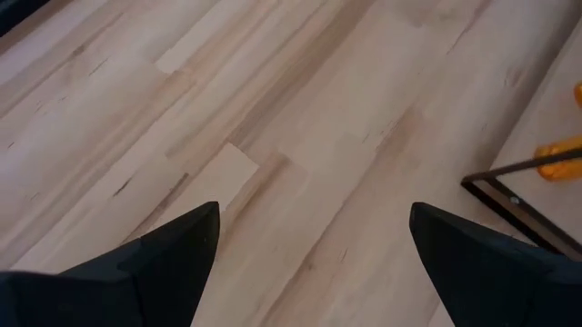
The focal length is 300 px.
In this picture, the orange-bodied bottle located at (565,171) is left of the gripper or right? right
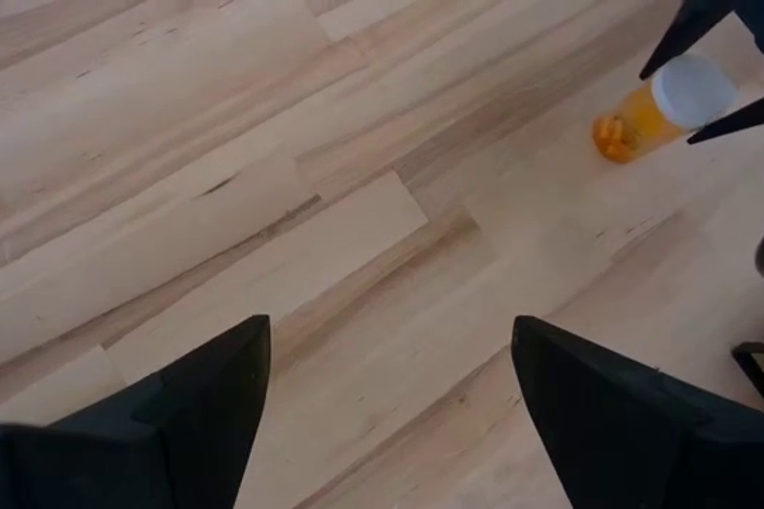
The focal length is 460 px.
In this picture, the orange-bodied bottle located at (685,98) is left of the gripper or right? right
